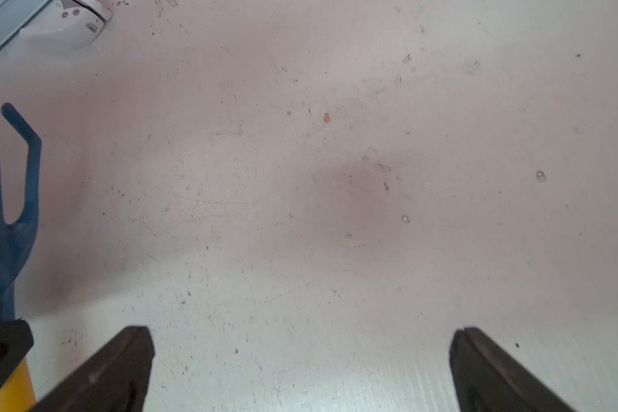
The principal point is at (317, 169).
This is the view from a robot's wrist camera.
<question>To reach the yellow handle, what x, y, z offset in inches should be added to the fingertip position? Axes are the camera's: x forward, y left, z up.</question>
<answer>[2.8, 6.2, -2.5]</answer>
